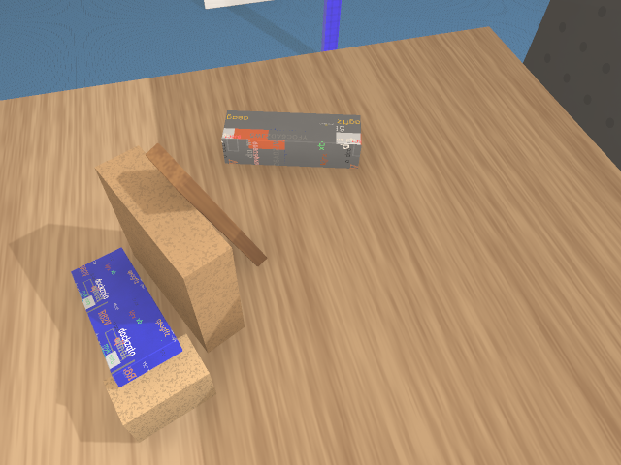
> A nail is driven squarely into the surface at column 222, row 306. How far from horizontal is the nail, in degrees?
0
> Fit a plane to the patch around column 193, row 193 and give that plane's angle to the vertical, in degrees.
0
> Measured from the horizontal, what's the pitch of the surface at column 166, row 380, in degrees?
0
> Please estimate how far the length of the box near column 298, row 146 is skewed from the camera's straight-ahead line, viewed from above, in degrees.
89
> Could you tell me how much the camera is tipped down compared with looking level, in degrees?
53
